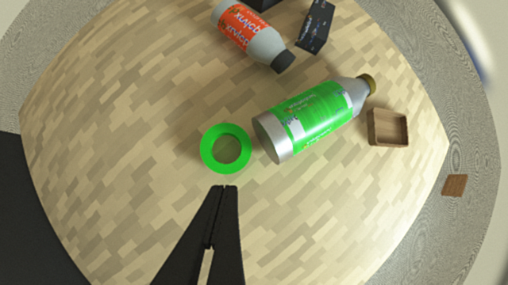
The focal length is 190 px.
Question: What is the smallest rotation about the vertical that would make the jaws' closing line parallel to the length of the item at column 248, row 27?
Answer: Roughly 47 deg

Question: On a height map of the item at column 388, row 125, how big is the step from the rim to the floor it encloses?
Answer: Roughly 1.4 cm

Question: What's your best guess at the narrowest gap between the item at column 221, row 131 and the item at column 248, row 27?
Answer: Roughly 7.5 cm

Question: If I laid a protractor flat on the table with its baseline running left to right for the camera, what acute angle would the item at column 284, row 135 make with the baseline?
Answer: Roughly 29 deg

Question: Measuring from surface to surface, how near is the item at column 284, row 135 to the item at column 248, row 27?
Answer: Roughly 3.3 cm

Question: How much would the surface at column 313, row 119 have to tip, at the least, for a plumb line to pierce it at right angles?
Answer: Roughly 9 deg

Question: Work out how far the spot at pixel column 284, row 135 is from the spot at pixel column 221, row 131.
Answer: Roughly 6.6 cm

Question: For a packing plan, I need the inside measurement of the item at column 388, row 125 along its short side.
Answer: Roughly 4.7 cm

